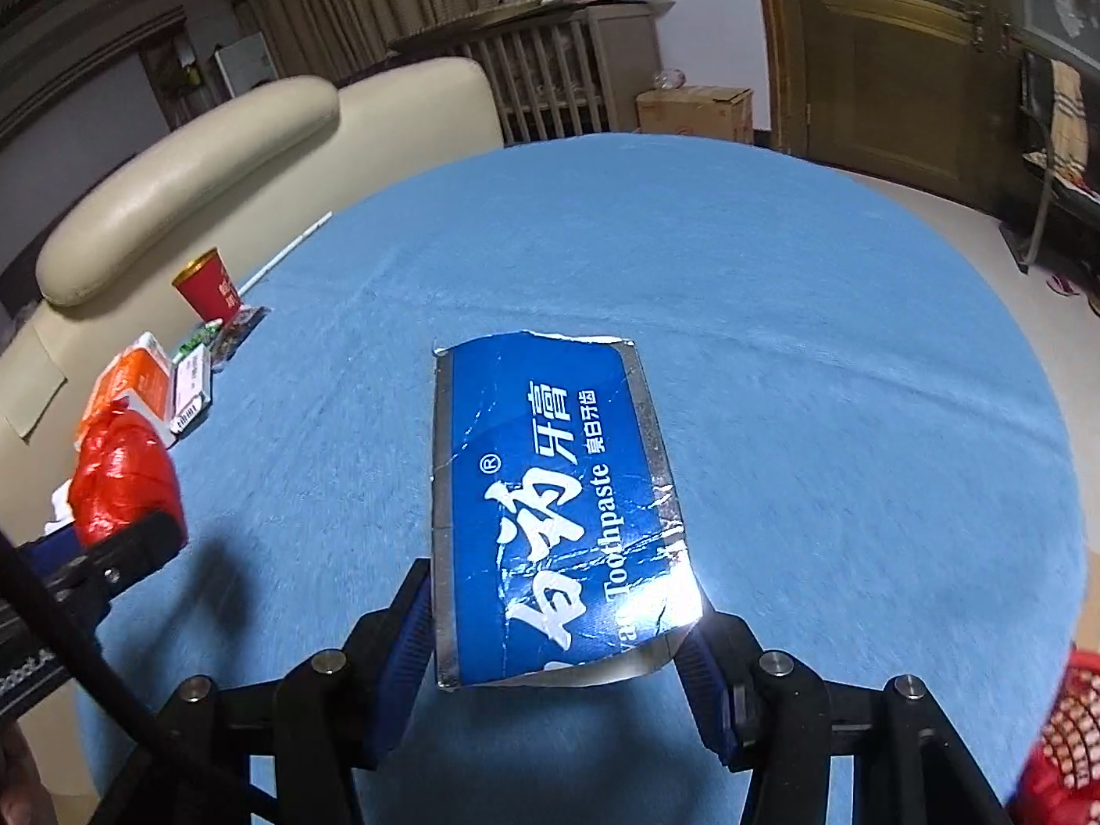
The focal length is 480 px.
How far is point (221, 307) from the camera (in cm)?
44.8
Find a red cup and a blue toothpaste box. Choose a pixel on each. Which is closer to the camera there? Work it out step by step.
Red cup: at (206, 287), depth ≈ 42.3 cm
Blue toothpaste box: at (562, 566), depth ≈ 9.4 cm
Depths: 9.4 < 42.3
Answer: blue toothpaste box
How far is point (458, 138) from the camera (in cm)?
77.5
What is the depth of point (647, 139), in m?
0.545
